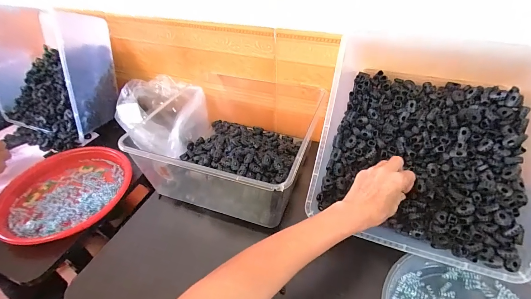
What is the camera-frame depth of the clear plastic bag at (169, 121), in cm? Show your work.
Edges: (114, 116), (208, 116)
Actual span across the line of sight: about 22.8 cm
Apparent span = 208 - 114 = 94 px
Focal length: about 280 px
Depth = focal length * actual span / apparent span = 280 * 22.8 / 94 = 67.9 cm
